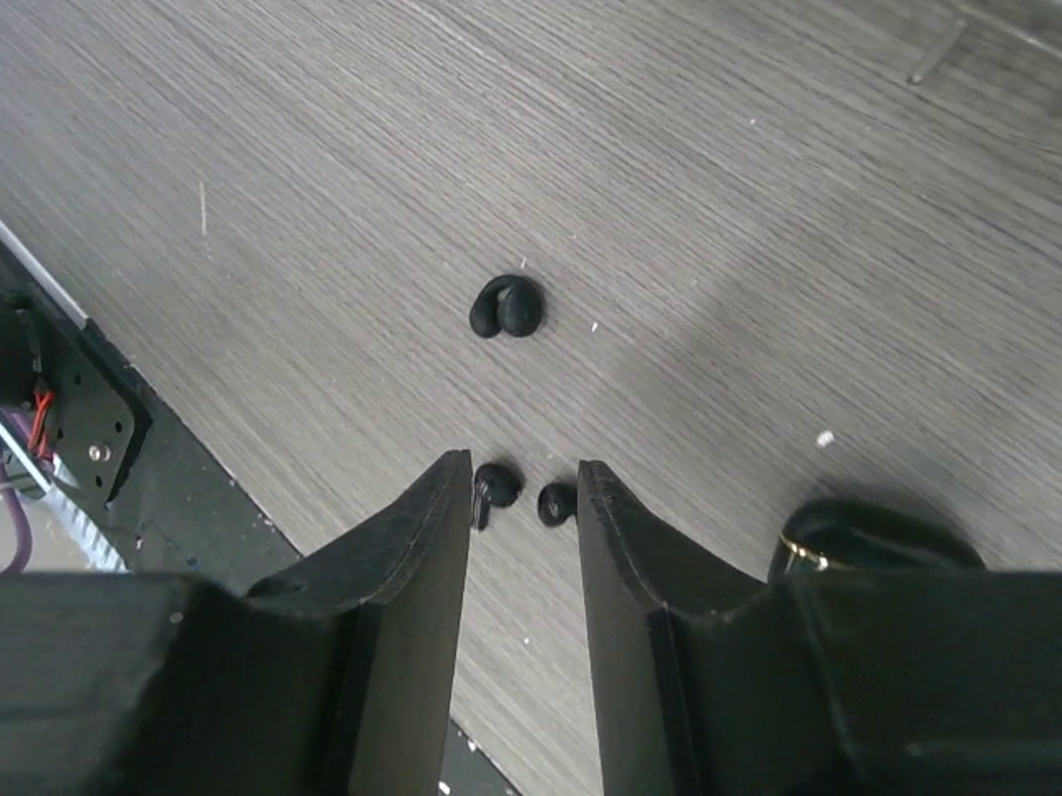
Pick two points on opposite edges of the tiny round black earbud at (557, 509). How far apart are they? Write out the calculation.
Real size ≈ 1.5 cm
Edge pixels: (557, 483), (557, 526)
Size in pixels = 526 - 483 = 43 px
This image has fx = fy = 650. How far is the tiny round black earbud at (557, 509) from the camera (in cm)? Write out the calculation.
Distance from the camera = focal length * real size / size in pixels = 650 * 1.5 / 43 = 22.7 cm
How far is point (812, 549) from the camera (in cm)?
17.8
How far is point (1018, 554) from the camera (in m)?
0.17
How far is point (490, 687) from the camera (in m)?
0.26
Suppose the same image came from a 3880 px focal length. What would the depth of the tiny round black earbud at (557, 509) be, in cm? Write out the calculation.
Distance from the camera = focal length * real size / size in pixels = 3880 * 1.5 / 43 = 135.3 cm
